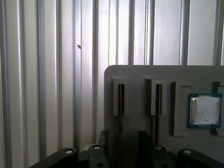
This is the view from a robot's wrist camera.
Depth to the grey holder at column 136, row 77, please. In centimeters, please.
17.5
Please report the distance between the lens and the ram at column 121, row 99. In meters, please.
0.161
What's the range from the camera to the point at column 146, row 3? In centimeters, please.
18.3
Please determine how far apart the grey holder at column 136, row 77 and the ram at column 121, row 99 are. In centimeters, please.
3.2
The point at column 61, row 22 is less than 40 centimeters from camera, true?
Yes.
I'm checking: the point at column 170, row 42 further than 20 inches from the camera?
No.
